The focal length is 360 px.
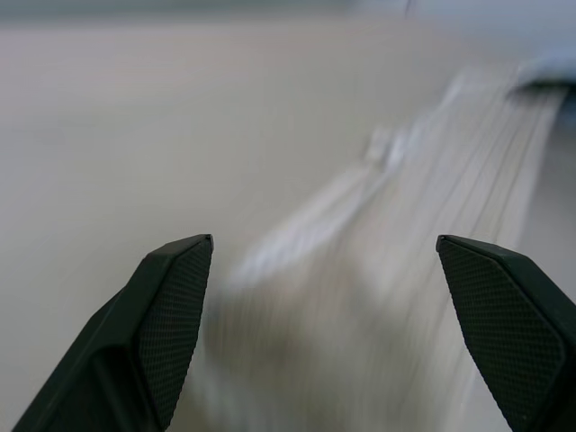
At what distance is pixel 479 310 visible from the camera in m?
0.082

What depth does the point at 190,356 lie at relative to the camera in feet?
0.269

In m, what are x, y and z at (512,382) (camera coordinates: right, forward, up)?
(0.045, 0.070, -0.033)

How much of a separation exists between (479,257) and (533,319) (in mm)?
21

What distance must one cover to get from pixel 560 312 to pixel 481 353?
24mm

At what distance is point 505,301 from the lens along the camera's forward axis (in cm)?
7.2

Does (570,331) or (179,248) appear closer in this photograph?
(570,331)

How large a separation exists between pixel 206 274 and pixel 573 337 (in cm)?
8.1

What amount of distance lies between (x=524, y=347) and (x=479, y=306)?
16 millimetres

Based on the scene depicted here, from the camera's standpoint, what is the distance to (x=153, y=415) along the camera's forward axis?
0.065m

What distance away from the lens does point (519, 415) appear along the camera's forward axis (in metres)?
0.067

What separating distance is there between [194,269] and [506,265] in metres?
0.071

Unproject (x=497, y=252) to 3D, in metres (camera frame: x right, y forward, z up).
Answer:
(0.048, 0.081, -0.008)

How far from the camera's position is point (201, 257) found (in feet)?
0.310

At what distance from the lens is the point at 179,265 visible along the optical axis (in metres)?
0.078

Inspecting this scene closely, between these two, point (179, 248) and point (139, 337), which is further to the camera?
point (179, 248)

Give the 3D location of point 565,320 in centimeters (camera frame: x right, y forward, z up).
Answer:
(4.8, 6.0, -1.8)

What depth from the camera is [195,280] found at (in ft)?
0.293

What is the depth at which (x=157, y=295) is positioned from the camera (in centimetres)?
6.6
